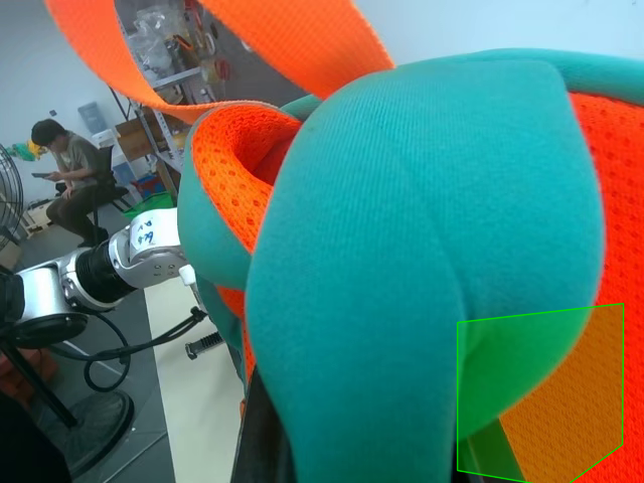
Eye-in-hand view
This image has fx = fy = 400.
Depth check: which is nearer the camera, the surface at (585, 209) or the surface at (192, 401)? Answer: the surface at (585, 209)
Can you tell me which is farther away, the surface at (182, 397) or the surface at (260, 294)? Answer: the surface at (182, 397)
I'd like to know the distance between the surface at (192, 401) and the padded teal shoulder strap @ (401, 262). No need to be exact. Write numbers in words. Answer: fifteen inches
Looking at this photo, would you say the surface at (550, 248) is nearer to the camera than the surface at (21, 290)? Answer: yes
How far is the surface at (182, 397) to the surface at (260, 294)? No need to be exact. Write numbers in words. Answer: fifteen inches
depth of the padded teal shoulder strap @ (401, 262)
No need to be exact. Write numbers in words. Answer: two inches
